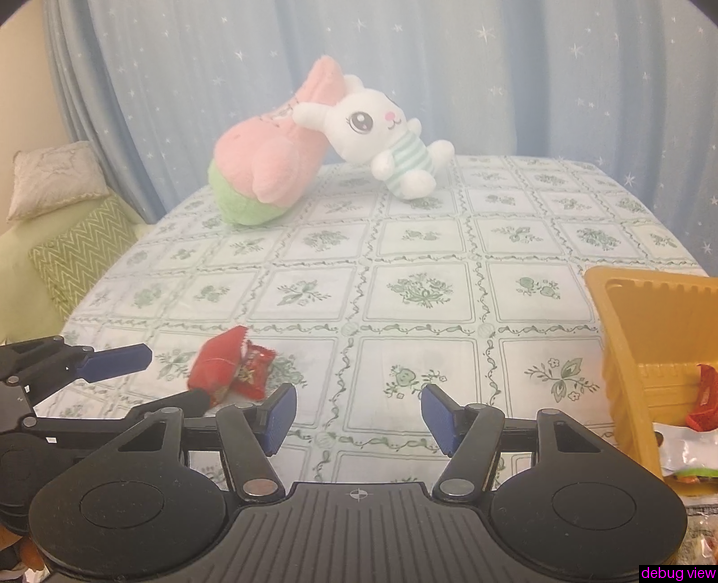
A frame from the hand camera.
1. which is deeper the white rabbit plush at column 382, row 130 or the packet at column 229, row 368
white rabbit plush
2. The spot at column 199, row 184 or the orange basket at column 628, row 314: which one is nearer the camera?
orange basket at column 628, row 314
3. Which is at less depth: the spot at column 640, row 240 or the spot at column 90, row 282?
spot at column 640, row 240
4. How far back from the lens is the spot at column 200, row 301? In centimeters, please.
31.0
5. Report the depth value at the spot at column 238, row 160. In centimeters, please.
34.4
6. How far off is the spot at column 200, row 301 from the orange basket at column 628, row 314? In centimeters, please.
36.2
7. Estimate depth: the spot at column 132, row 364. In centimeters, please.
17.9
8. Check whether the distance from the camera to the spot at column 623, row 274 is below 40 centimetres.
yes
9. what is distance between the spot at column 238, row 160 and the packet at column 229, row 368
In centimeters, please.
26.1
